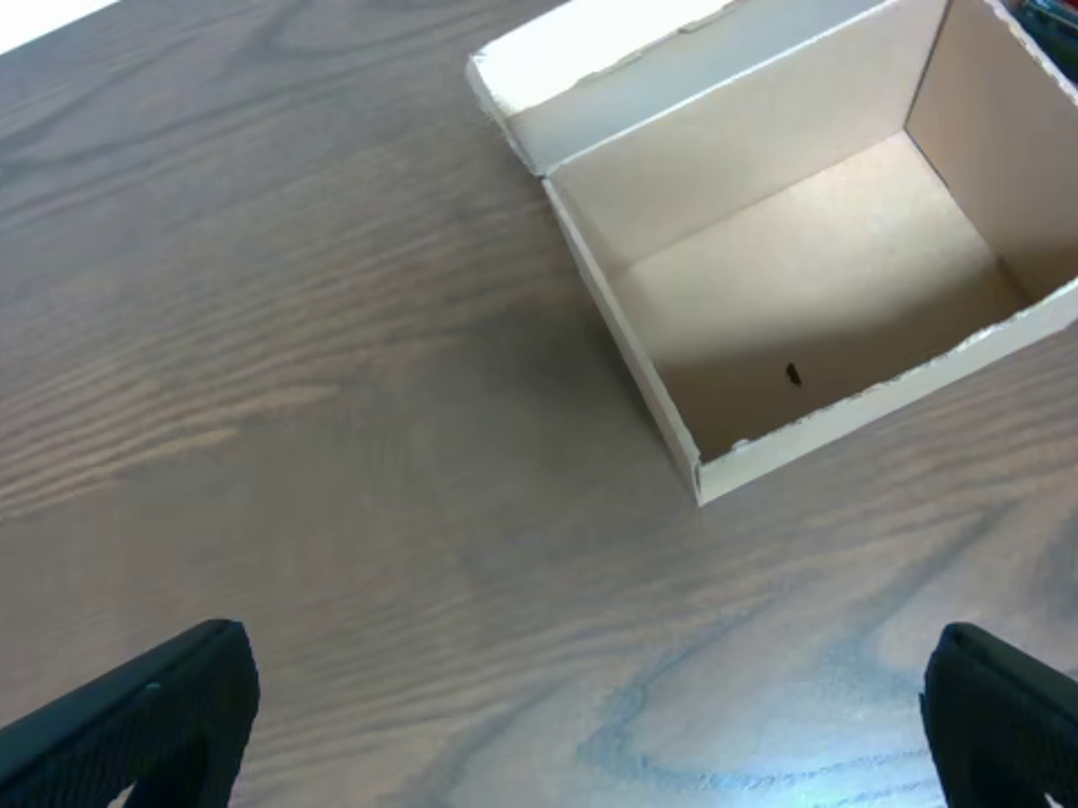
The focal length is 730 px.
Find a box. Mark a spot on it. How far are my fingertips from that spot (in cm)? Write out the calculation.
Where the fingertips would meet: at (574, 662), depth ~ 9.5 cm
Box: at (859, 203), depth ~ 37.6 cm
Ahead = object depth - fingertip depth = 37.6 - 9.5 = 28.1 cm
Right of the fingertips ~ 14.4 cm
Down from the fingertips ~ -13.8 cm
Distance = sqrt(ahead**2 + right**2 + down**2) = sqrt(28.1**2 + 14.4**2 + (-13.8)**2) = 34.5 cm
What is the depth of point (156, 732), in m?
0.075
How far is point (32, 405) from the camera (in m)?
0.436
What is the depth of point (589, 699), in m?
0.334
